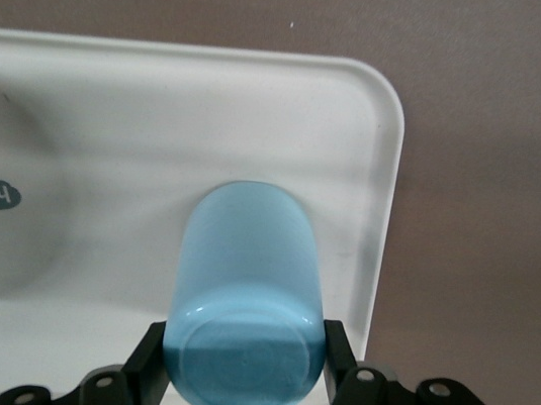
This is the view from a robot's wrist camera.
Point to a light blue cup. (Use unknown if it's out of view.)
(247, 288)

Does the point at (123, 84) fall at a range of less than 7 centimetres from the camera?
No

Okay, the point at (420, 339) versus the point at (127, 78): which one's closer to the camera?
Closer: the point at (127, 78)

